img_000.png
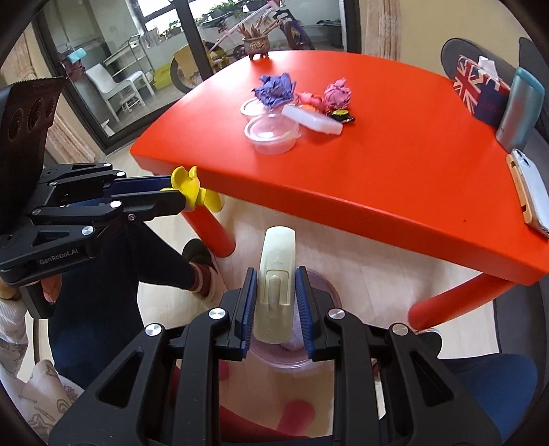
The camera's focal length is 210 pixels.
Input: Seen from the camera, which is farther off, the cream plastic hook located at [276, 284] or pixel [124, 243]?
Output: I'd go with pixel [124, 243].
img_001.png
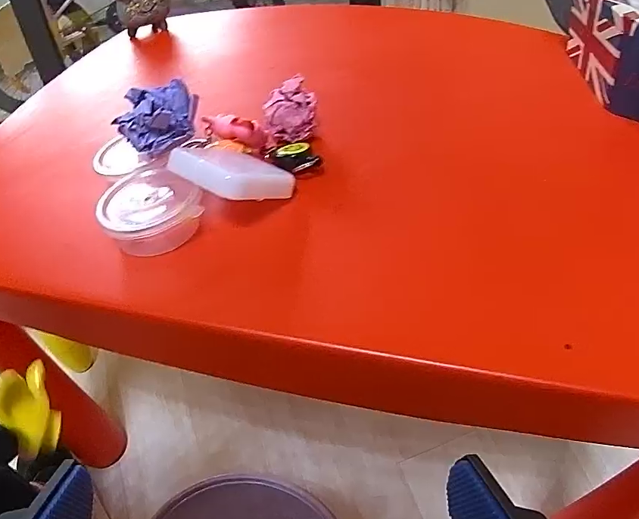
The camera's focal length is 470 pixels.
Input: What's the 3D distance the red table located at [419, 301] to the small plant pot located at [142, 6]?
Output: roughly 21.8 in
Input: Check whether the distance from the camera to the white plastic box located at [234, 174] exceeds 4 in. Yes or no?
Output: Yes.
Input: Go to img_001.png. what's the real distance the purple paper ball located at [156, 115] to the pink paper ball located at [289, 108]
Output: 3.3 in or so.
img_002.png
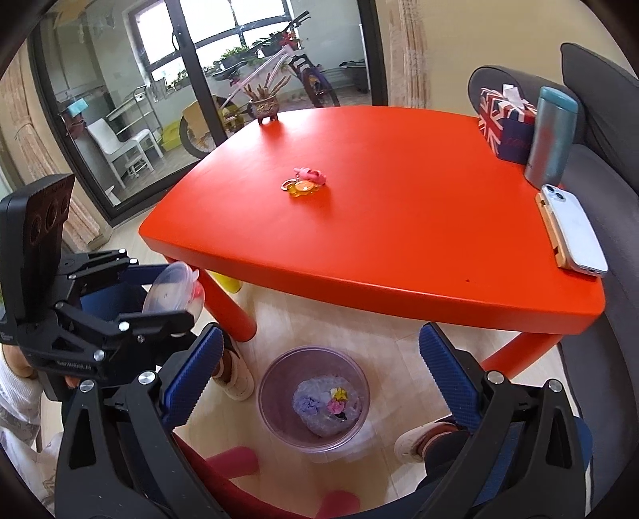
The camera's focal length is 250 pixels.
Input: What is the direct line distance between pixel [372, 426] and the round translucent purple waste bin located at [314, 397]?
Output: My estimate is 6.6 in.
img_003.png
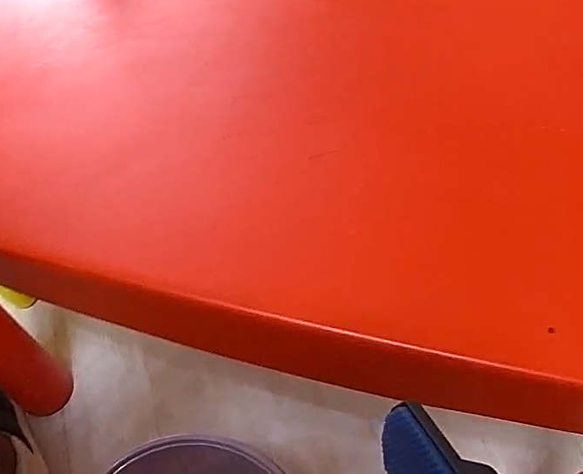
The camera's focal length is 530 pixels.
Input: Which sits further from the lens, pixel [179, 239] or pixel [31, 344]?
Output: Pixel [31, 344].
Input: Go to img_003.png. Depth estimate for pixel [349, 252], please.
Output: Roughly 9.0 in from the viewpoint.
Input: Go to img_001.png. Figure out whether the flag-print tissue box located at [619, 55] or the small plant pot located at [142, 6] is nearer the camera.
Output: The nearer one is the flag-print tissue box.
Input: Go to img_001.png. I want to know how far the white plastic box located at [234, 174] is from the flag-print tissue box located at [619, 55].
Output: I'd say 13.5 in.
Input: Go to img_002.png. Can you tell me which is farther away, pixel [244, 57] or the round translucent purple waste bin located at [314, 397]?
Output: Farther: pixel [244, 57]
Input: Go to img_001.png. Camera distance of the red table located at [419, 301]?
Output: I'd estimate 8.2 in.
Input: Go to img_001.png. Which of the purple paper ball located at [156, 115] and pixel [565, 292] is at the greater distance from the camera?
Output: It would be the purple paper ball located at [156, 115].
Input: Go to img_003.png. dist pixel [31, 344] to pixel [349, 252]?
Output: I get 20.6 in.
